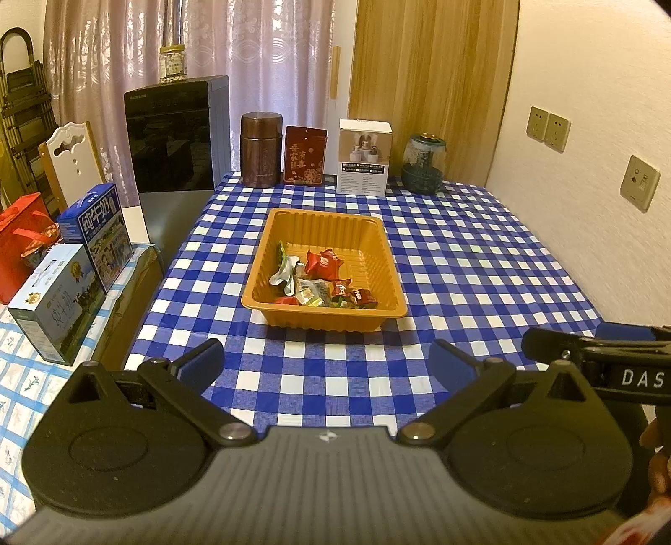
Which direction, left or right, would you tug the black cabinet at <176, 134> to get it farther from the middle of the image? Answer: Left
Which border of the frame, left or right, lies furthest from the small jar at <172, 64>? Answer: Right
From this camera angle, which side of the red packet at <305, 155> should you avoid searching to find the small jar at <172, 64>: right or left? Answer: Right
